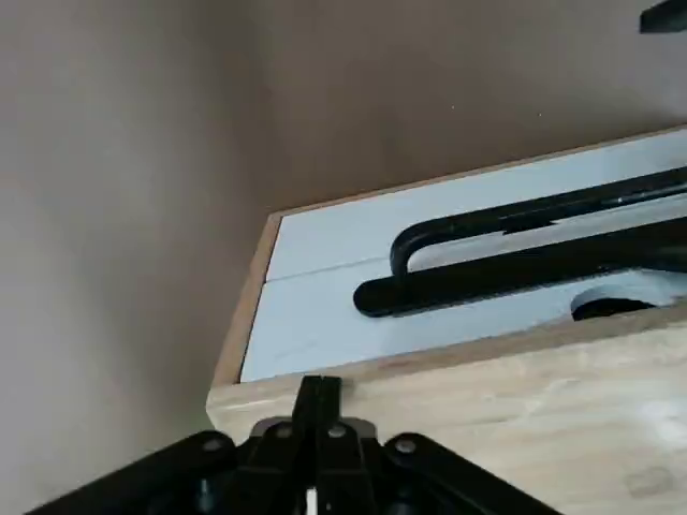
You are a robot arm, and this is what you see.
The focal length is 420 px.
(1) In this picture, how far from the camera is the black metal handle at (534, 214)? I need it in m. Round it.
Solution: 0.19 meters
